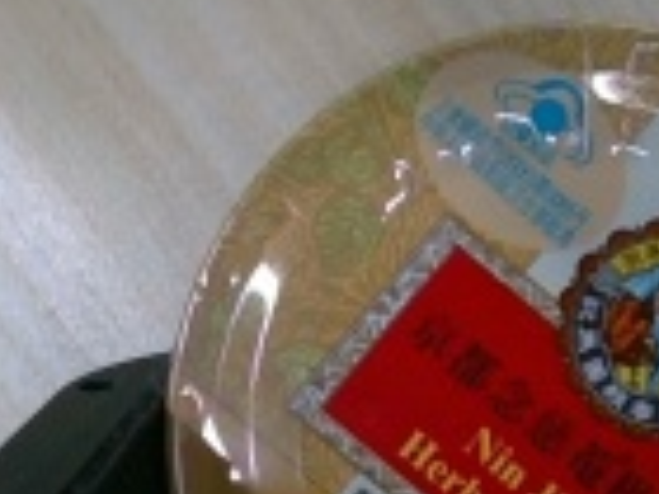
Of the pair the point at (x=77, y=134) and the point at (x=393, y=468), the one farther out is the point at (x=77, y=134).
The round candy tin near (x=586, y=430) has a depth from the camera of 83mm.
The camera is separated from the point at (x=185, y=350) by 86mm.
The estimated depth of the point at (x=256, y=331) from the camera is 87mm.
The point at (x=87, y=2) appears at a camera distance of 117mm.
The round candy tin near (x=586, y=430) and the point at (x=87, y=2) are 71mm apart.
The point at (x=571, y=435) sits 83mm from the camera.
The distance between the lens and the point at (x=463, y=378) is 84mm.
